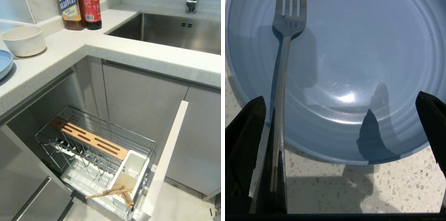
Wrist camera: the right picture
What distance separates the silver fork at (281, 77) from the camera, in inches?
About 5.5 inches
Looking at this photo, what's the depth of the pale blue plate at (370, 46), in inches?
About 6.5 inches
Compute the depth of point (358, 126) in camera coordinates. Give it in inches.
About 5.9 inches
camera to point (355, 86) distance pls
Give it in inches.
About 6.2 inches
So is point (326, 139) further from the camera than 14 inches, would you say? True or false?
False
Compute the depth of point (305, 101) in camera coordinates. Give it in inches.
About 5.8 inches
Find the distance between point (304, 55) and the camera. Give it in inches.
About 6.0 inches
